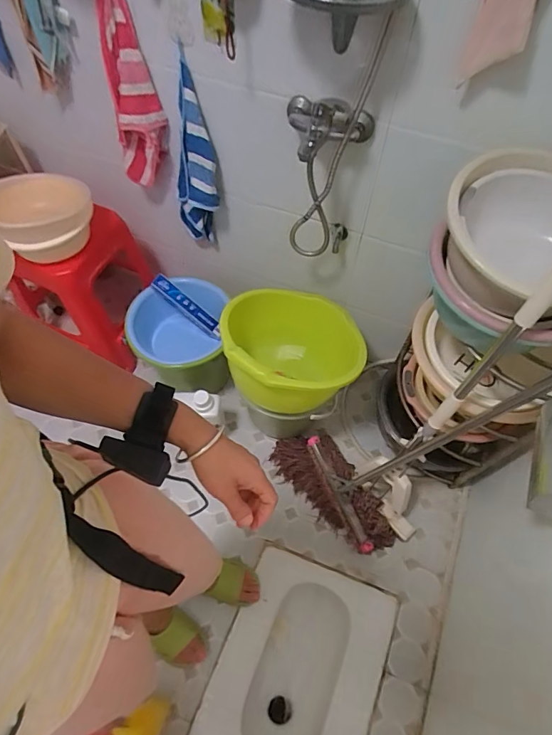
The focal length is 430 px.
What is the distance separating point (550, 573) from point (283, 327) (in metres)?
0.99

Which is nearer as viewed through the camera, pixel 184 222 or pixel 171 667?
pixel 171 667

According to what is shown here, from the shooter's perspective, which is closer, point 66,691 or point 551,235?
point 66,691

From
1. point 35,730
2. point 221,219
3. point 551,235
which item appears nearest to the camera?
point 35,730

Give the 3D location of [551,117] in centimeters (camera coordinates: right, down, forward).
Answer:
(54.2, -48.9, 86.5)

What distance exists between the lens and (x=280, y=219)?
1.24m

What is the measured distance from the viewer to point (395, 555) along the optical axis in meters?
1.27

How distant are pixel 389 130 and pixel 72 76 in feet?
2.57

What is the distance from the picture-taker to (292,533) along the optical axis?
130.4 centimetres

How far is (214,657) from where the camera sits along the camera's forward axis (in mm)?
1132

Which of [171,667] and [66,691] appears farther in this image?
[171,667]

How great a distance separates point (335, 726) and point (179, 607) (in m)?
0.51

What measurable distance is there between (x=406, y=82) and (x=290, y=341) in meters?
0.70

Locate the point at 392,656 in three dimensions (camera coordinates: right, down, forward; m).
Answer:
(0.320, 0.796, 1.148)

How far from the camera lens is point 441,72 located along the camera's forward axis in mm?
865

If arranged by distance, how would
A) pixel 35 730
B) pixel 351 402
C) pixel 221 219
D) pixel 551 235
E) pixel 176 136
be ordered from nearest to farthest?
pixel 35 730 → pixel 551 235 → pixel 176 136 → pixel 221 219 → pixel 351 402

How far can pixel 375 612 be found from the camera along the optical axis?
3.940 feet

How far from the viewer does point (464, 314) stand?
800 mm

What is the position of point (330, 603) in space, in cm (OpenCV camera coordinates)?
(16.3, 70.0, 124.3)

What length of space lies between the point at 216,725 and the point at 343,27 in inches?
60.88

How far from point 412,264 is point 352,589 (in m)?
0.94

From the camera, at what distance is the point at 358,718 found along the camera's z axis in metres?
1.08

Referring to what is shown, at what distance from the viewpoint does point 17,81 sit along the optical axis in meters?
1.16
